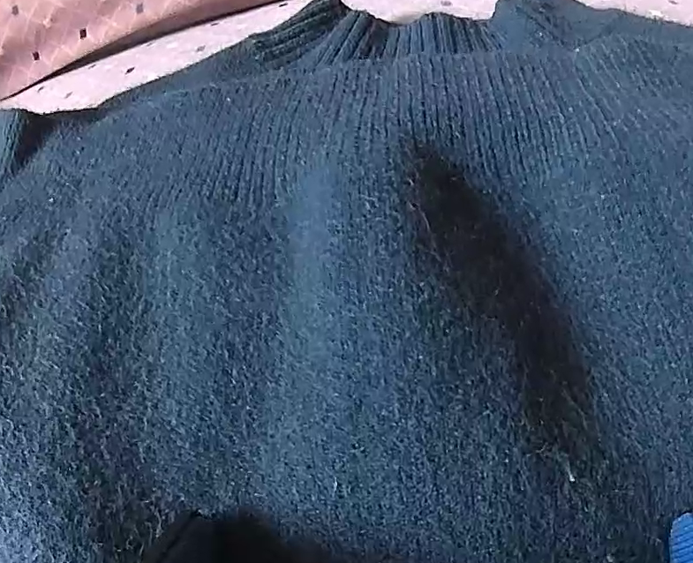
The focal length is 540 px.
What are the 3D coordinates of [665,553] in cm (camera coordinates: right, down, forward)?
(6.2, 5.3, 8.5)

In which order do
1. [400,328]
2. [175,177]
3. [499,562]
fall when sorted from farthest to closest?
[175,177], [400,328], [499,562]

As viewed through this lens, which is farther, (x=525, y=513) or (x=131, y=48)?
(x=131, y=48)

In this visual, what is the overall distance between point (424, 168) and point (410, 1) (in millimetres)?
233

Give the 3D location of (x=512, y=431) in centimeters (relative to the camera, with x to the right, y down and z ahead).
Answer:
(3.2, 2.9, 10.0)

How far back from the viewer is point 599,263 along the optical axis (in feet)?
0.40

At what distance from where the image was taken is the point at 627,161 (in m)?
0.14

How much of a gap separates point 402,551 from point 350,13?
23.5cm

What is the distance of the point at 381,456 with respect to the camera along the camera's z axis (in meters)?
0.10

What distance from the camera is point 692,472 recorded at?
91 millimetres

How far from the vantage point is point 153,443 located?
117 millimetres

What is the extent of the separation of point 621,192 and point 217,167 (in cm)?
11.9

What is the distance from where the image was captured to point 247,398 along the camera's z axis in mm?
119

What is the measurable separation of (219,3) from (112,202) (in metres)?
0.25

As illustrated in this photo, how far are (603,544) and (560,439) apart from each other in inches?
0.91

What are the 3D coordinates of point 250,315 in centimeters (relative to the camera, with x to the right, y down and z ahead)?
(-2.3, 0.8, 13.1)

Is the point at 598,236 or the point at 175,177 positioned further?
the point at 175,177

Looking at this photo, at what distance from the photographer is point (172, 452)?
0.12m

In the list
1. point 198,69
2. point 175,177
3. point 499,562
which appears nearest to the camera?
point 499,562

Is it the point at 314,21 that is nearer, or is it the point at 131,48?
the point at 314,21

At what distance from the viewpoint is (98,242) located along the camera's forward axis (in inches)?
6.30

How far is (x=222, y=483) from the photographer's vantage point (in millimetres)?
109

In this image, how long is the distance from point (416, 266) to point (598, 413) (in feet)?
0.17
